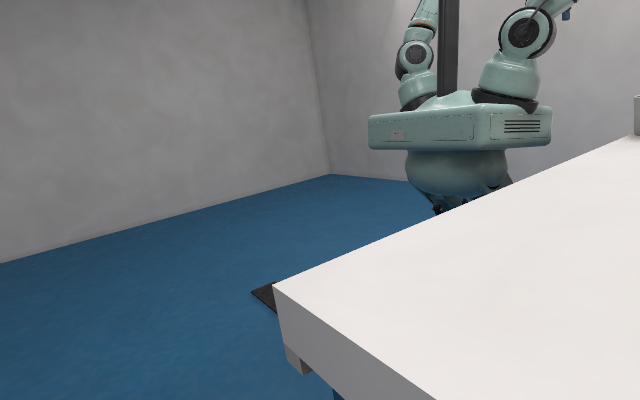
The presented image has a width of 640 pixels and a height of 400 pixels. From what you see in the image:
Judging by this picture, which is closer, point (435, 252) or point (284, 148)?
point (435, 252)

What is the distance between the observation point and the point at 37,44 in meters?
3.333

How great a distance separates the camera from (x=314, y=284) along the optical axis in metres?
0.325

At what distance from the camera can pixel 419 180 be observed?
1.022m

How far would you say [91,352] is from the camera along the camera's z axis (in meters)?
1.690

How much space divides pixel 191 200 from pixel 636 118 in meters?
4.094

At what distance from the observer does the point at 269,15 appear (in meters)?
4.491

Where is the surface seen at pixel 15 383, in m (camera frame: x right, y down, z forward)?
(-1.271, 0.766, 1.549)

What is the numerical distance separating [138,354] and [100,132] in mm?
2821

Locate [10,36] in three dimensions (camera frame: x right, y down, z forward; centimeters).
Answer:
(-269.1, -142.2, 322.7)

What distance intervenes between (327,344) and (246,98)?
447.6 centimetres

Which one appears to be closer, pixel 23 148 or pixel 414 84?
pixel 414 84

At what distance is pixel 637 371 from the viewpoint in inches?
7.16

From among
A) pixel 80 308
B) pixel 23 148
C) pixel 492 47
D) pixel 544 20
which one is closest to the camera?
pixel 544 20

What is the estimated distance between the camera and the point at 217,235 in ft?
10.397

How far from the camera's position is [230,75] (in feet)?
14.162

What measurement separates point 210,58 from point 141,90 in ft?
2.748

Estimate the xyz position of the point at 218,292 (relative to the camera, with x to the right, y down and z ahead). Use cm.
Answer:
(-57.2, 52.1, 209.0)

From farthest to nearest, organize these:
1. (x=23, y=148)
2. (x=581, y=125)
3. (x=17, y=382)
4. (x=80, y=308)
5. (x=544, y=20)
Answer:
(x=23, y=148) → (x=581, y=125) → (x=80, y=308) → (x=17, y=382) → (x=544, y=20)

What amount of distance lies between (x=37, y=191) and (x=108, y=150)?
71.1 cm

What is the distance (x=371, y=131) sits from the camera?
1.069m

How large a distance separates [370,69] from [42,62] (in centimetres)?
315.3

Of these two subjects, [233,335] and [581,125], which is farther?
[581,125]
